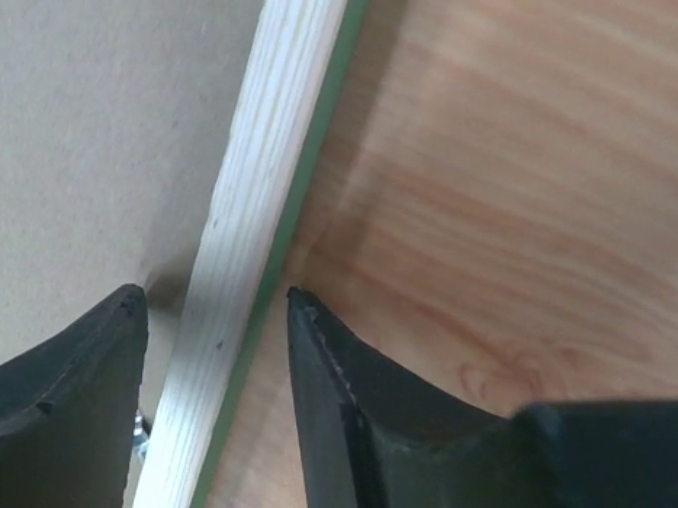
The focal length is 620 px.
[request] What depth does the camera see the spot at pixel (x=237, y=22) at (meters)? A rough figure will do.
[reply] Around 0.13m.
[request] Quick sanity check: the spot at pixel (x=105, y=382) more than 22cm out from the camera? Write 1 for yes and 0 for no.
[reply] 0
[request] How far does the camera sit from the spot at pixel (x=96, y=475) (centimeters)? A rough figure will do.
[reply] Around 9cm.
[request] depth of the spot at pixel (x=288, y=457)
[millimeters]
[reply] Around 169mm.
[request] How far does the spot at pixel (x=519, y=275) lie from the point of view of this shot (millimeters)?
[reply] Around 138mm.
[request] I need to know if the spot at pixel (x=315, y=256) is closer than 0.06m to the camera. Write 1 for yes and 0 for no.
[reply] 0
